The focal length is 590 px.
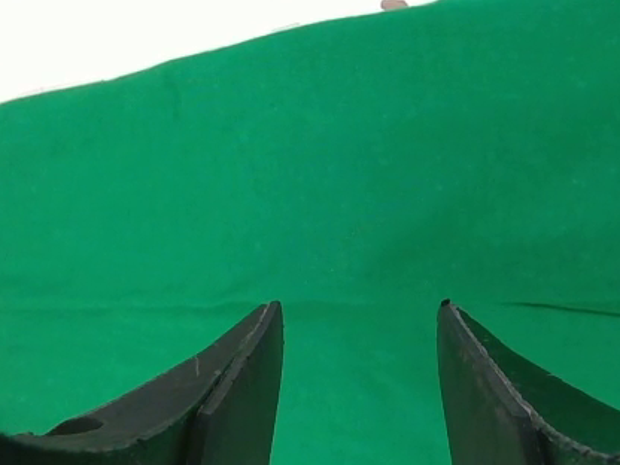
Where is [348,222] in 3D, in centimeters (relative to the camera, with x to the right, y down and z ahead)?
(1.5, -0.4, 22.8)

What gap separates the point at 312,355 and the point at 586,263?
11.8 cm

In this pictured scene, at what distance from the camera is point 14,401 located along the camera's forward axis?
1.102ft

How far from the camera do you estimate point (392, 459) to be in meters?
0.251

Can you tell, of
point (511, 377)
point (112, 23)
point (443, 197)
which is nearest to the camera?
point (511, 377)

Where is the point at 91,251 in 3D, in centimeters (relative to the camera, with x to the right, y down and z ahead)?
(-9.9, 0.9, 27.7)

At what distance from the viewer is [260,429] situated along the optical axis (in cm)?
11.9

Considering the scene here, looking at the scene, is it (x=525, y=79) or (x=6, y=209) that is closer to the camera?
(x=525, y=79)

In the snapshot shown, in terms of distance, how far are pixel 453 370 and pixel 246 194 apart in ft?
0.459

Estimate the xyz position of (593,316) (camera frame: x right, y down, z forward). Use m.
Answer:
(0.102, 0.030, 0.201)

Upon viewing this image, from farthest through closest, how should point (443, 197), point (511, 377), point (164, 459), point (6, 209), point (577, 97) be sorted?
point (6, 209) > point (443, 197) > point (577, 97) > point (511, 377) > point (164, 459)

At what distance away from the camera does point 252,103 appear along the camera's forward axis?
234mm

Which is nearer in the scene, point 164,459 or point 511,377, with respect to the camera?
point 164,459

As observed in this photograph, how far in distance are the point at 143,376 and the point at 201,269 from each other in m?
0.076

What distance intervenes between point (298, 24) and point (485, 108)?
79 millimetres

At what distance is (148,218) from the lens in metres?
0.261

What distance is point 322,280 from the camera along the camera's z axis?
0.236 metres

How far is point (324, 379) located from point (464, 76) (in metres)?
0.138

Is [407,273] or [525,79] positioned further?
[407,273]

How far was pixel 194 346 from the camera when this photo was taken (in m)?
0.276

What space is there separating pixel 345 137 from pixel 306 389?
0.112 metres

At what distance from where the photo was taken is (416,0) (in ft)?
0.681

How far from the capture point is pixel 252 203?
0.241m
